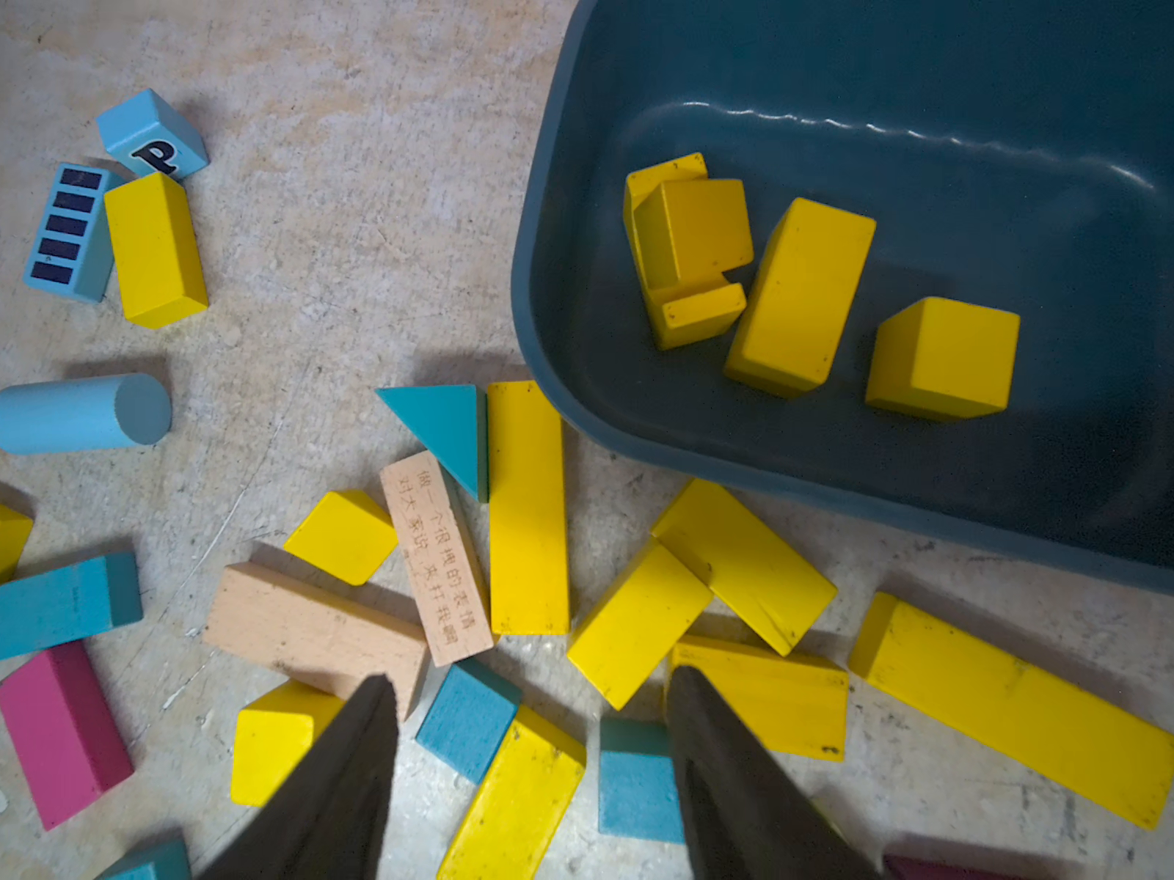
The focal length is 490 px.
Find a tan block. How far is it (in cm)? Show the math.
Pixel: (439, 554)
Opposite edges: (407, 567), (472, 546)
Apparent size = √((472 - 407)² + (567 - 546)²) = 68 px
Physical size ≈ 2.6 cm
Distance from the camera = focal length · physical size / apparent size = 490 · 2.6 / 68 = 18.7 cm
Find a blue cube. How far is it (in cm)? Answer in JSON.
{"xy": [152, 141], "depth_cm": 21.8}
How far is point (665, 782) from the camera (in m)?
0.163
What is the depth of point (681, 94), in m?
0.205
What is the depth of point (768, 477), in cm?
13.0
